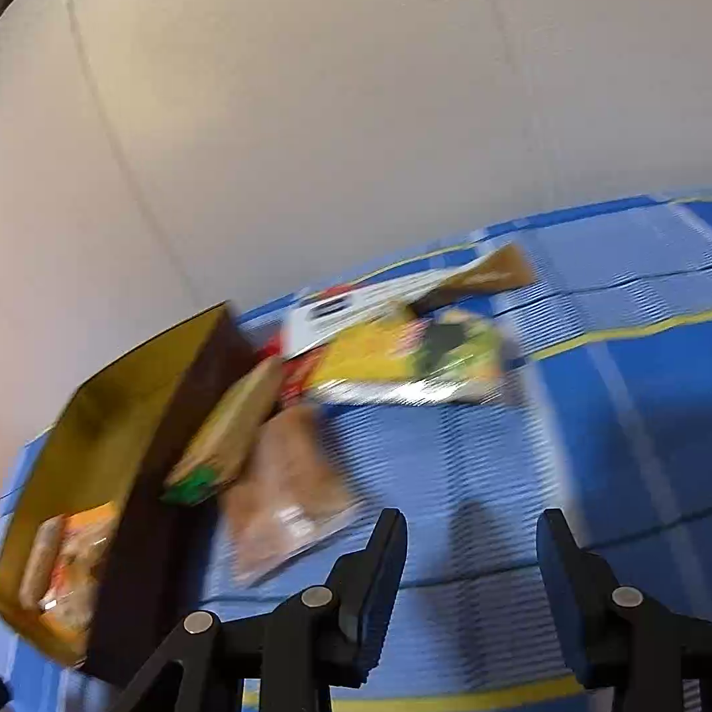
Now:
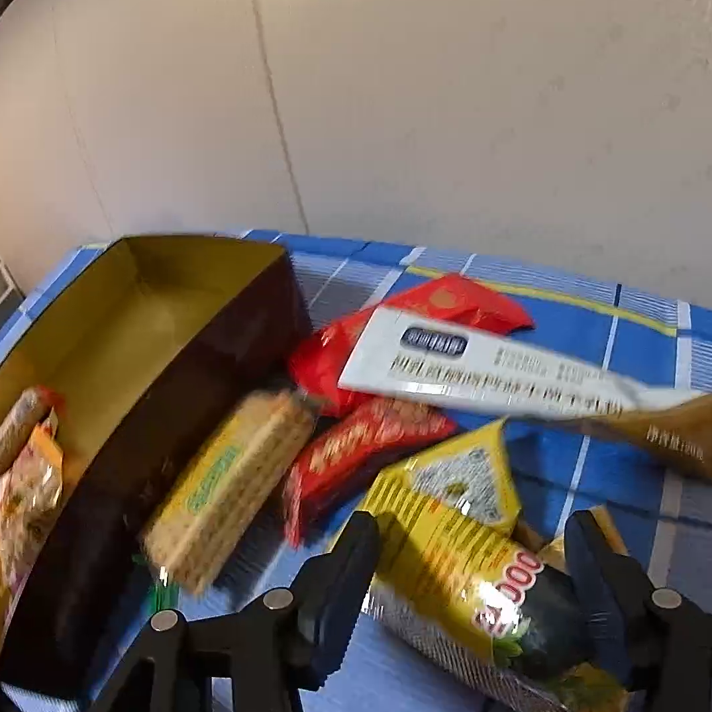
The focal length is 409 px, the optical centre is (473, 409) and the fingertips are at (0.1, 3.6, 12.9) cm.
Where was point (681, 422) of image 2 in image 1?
[485, 267]
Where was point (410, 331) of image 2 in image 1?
[315, 310]
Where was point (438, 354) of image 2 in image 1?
[335, 311]
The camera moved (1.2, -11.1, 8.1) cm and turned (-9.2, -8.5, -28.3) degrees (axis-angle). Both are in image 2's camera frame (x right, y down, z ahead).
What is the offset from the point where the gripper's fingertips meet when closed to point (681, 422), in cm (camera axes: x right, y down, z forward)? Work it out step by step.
Same point in image 1: (485, 267)
Lens distortion: significant, but it mostly cancels in the depth
Corrected for the turn = (485, 267) rotated by (9.2, 8.5, 28.3) degrees = (637, 227)
Disparity in y = 227 − 422 = -195 px
Pixels from centre = 227 − 409 = -182 px
Depth = (focal length × move down − pixels from centre × move ahead) ÷ disparity = (409 × (-11.1) − (-182) × 8.1) ÷ (-195) = (-4539.9 − (-1474.2)) ÷ (-195) = -3065.7 ÷ (-195) = 15.7 cm
Right of the camera ≈ 8.8 cm
Down from the camera ≈ 0.5 cm
Offset = (right, down, depth) − fingertips = (8.8, 0.5, 15.7) − (0.1, 3.6, 12.9) = (8.7, -3.1, 2.8) cm
Between the fingers? no
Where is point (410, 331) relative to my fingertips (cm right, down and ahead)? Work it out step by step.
Same point in image 1: (315, 310)
Lens distortion: too large to triangulate
Depth by eye ≈ 18.1 cm
Right of the camera = (x − centre x) × depth ÷ focal length = (410 − 473) × 18.1 ÷ 409 = -2.8 cm
Down from the camera = (y − centre y) × depth ÷ focal length = (331 − 409) × 18.1 ÷ 409 = -3.5 cm
Offset = (right, down, depth) − fingertips = (-2.8, -3.5, 18.1) − (0.1, 3.6, 12.9) = (-2.9, -7.1, 5.2) cm
Between the fingers? no
